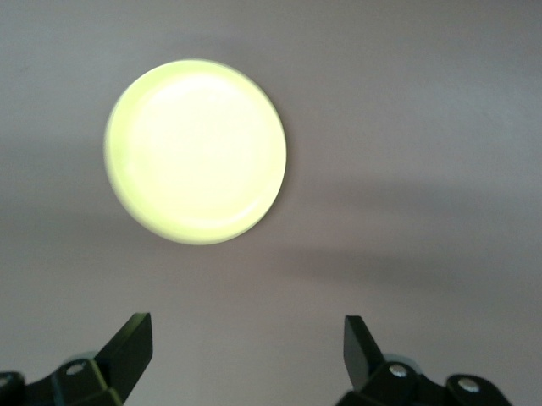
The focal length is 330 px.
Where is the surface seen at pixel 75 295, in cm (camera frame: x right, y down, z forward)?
(-23.8, 11.0, 39.2)

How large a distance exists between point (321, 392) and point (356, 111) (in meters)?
0.341

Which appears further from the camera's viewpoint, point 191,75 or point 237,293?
point 237,293

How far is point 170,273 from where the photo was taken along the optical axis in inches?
15.04

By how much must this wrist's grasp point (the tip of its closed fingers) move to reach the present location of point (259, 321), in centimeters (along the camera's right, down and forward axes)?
(-0.5, 8.1, 22.8)

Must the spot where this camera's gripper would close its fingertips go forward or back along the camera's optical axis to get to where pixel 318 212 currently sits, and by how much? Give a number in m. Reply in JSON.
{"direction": "forward", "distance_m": 0.196}

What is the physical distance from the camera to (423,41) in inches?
12.53

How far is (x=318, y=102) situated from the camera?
13.18 inches

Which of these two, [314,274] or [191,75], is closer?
[191,75]

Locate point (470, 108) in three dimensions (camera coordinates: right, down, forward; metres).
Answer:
(0.201, -0.097, 0.330)

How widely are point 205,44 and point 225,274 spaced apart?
248 millimetres

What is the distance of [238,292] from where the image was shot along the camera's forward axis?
384 millimetres

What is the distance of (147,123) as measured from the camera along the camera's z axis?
341 mm

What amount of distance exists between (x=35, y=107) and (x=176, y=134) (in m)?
0.153

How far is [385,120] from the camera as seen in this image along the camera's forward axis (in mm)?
336

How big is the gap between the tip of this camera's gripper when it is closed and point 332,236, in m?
0.217

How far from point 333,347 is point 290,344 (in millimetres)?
51

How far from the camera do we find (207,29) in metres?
0.323

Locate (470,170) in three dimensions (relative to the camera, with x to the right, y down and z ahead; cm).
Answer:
(20.9, -3.6, 34.4)

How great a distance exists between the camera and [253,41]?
1.063 feet

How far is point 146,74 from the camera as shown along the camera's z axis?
0.325 metres

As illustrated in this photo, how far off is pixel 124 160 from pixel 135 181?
0.083 ft

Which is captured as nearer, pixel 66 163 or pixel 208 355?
pixel 66 163

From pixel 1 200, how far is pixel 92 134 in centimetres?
13.7

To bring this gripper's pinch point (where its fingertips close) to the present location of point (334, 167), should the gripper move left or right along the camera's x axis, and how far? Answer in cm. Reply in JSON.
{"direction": "right", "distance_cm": 7.6}
